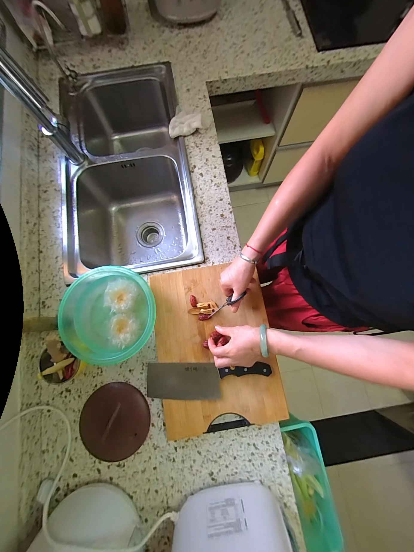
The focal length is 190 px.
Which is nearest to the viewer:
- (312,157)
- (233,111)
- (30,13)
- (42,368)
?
(312,157)

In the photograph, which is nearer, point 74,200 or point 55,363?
point 55,363

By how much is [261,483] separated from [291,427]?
0.14 meters

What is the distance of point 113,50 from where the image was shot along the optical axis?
0.67 m

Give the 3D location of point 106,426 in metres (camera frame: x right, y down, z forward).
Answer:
(-0.234, 0.350, 0.436)

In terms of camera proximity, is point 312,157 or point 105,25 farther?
point 105,25

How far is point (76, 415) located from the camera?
47.0 cm

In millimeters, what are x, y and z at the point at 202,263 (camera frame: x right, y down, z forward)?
(-14, -36, 538)

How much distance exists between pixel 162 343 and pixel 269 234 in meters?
0.36

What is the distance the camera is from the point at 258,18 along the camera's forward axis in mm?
708

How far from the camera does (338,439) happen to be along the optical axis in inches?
46.43

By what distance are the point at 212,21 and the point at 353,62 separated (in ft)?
1.77

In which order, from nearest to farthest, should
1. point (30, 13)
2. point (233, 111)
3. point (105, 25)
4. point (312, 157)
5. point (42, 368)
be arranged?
point (312, 157) → point (42, 368) → point (30, 13) → point (105, 25) → point (233, 111)

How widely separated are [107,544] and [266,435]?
13.86 inches

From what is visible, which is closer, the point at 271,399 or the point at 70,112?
the point at 271,399

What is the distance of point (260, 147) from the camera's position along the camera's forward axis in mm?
1081

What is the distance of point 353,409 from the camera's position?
113.1cm

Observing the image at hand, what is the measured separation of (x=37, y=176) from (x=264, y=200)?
130.1 cm

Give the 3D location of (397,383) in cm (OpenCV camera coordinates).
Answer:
(27.8, 15.7, 27.5)

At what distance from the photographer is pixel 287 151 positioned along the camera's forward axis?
1079 millimetres

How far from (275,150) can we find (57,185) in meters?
1.07

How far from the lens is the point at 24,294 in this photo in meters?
0.49

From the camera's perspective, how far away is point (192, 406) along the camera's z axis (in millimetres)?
450
